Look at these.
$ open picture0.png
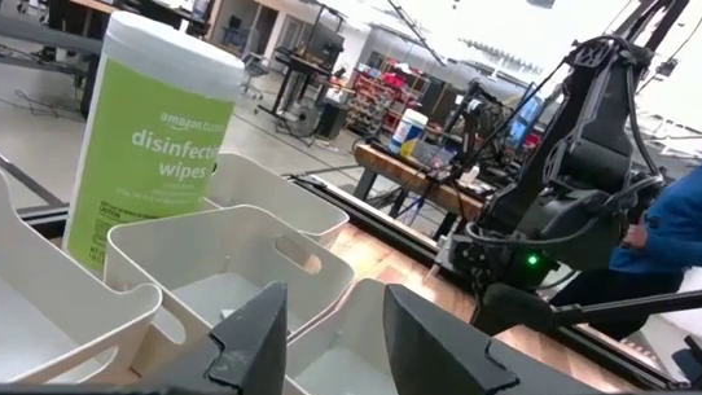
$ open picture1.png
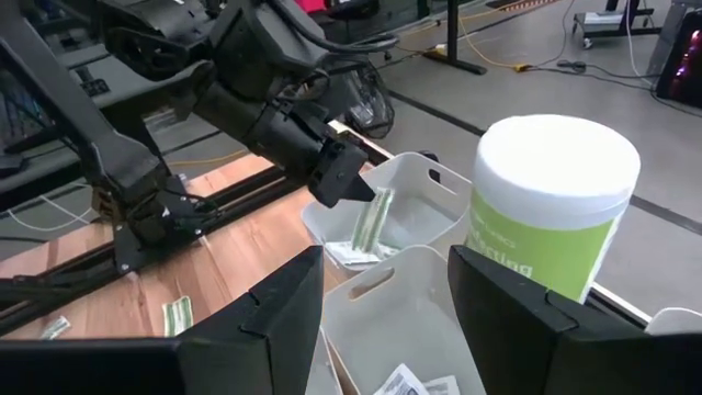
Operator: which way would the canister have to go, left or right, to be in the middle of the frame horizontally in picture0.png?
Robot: Right.
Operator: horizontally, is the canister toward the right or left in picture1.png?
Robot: Right.
